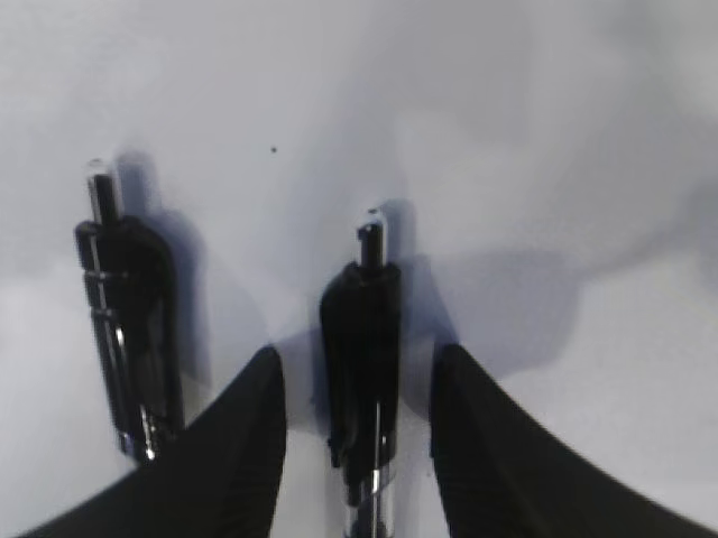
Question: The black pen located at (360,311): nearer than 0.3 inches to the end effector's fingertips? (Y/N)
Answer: N

